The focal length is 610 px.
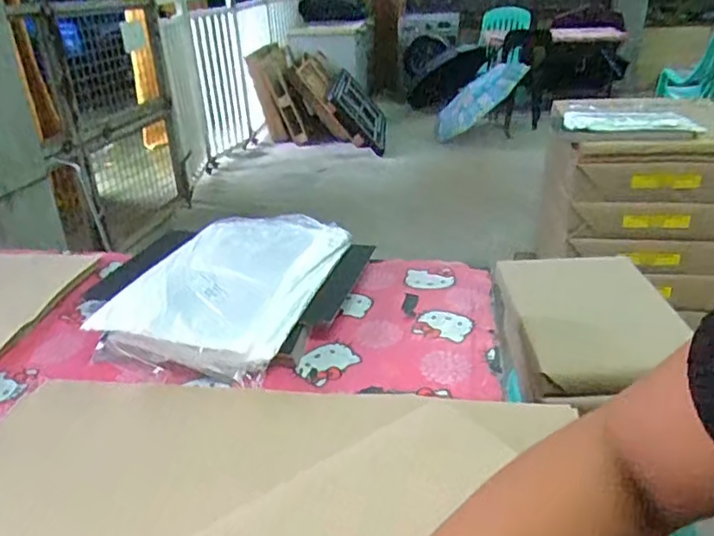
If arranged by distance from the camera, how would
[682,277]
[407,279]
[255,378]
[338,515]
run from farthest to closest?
[682,277]
[407,279]
[255,378]
[338,515]

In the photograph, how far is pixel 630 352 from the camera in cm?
110.0

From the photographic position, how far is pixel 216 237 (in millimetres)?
952

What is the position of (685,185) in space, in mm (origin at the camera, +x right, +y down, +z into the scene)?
(969, -243, 1786)

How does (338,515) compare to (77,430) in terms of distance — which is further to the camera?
(77,430)

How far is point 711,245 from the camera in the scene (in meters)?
1.891

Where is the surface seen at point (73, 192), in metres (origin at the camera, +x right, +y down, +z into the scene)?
(-1.254, -0.335, 2.686)

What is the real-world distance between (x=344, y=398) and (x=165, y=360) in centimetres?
23.1

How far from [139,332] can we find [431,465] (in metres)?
0.407

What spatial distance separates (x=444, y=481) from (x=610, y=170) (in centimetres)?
160.5

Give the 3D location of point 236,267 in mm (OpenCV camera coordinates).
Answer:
(-171, -1, 858)

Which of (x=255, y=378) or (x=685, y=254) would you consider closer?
(x=255, y=378)

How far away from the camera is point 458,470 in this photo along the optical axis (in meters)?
0.495

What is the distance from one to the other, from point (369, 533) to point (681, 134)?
1.730 metres

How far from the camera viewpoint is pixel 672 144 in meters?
1.766

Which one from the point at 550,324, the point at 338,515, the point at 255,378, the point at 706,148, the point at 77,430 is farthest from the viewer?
the point at 706,148

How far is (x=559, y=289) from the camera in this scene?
1.140 metres

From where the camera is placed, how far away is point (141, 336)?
2.400ft

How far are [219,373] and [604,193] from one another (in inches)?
64.11

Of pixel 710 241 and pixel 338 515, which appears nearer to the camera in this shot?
pixel 338 515

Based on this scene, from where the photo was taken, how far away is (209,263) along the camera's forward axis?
0.877 m

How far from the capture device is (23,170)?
1.955m

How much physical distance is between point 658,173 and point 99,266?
5.058ft
